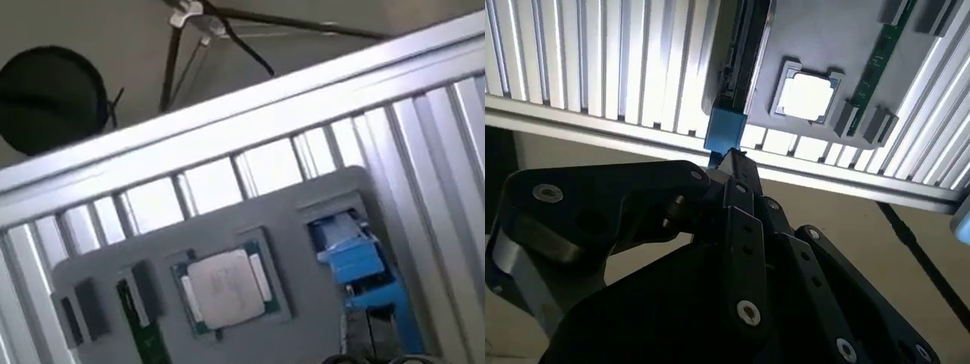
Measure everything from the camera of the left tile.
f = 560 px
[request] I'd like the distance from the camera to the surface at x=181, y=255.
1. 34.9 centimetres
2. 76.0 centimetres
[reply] 1
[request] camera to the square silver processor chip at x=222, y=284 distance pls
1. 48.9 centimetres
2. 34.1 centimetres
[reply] 2
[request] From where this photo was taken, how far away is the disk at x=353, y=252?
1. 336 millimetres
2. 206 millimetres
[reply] 2
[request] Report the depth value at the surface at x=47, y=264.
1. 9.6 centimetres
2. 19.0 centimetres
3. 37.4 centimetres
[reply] 3
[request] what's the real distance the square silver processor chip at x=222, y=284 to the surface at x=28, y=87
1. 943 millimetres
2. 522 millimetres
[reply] 1
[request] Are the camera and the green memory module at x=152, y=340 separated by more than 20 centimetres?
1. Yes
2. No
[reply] 1
